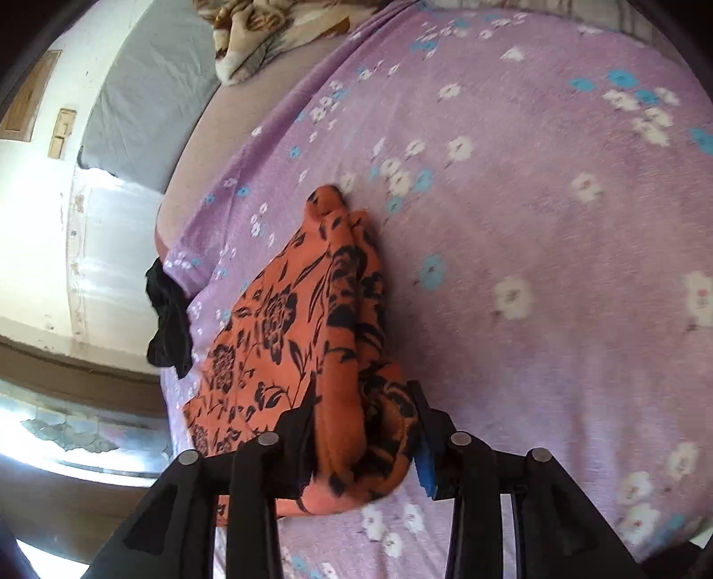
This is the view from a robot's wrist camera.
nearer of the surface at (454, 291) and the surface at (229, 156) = The surface at (454, 291).
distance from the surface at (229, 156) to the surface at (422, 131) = 37.9 centimetres.
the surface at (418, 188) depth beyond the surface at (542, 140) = 7.0 centimetres.
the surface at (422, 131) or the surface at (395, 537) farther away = The surface at (422, 131).
